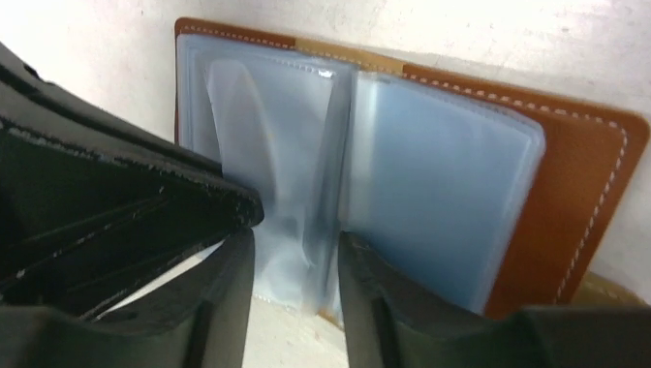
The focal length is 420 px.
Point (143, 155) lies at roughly 12 cm from the camera.
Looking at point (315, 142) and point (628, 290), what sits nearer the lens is point (628, 290).
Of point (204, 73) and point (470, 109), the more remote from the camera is point (204, 73).
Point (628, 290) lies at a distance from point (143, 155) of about 13 cm.
